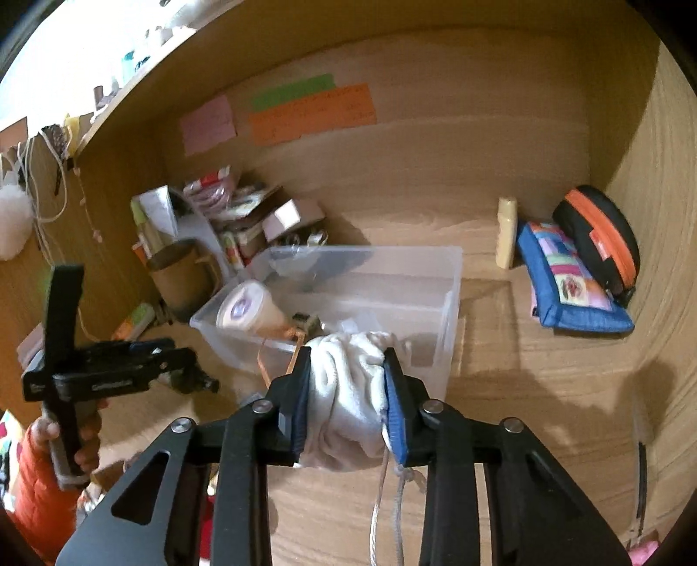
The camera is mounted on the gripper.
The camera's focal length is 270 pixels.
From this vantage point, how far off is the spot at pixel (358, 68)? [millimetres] 273 millimetres
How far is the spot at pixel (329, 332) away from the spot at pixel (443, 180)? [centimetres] 25.7 centimetres
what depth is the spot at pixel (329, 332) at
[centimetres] 31.3 centimetres
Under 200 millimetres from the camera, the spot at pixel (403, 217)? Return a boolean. false
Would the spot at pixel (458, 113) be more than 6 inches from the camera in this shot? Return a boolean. true
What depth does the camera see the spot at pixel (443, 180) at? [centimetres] 33.8 centimetres
